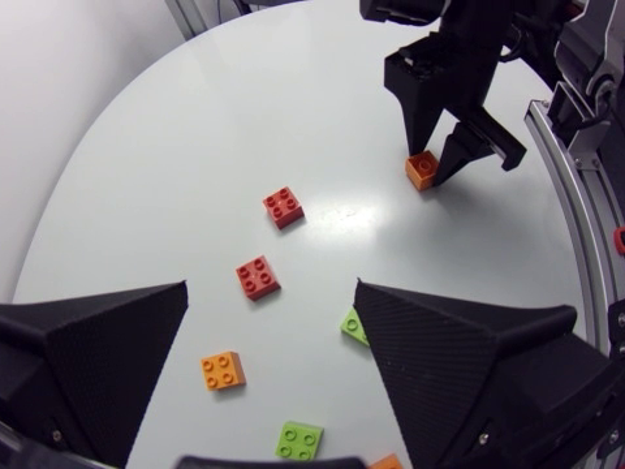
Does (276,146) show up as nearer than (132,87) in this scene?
Yes

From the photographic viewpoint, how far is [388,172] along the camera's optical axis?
1.054 ft

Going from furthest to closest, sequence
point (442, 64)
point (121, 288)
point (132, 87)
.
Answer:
point (132, 87), point (121, 288), point (442, 64)

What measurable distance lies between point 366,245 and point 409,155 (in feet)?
0.359

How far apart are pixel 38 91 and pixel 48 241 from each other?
347 millimetres

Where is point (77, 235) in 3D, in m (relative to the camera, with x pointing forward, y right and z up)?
(0.369, -0.377, -0.009)

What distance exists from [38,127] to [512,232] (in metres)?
0.835

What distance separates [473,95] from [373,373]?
0.834ft

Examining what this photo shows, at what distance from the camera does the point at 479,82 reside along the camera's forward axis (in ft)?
0.663

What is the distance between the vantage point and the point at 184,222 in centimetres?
33.9

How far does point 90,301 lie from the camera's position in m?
0.062

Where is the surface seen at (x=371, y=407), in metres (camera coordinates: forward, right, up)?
(0.219, 0.055, -0.147)

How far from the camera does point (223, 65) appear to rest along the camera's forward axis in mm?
503

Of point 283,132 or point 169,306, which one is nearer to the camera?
point 169,306

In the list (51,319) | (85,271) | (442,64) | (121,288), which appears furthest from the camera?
(85,271)

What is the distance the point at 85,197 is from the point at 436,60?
1.822 ft

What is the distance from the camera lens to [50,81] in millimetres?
399

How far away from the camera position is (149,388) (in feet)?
0.239

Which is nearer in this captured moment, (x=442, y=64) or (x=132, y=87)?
(x=442, y=64)

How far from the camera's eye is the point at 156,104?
491mm

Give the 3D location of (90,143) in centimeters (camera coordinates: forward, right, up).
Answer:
(49.0, -48.0, 19.3)

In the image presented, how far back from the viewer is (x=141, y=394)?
2.66 inches

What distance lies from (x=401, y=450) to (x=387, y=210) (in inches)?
9.17
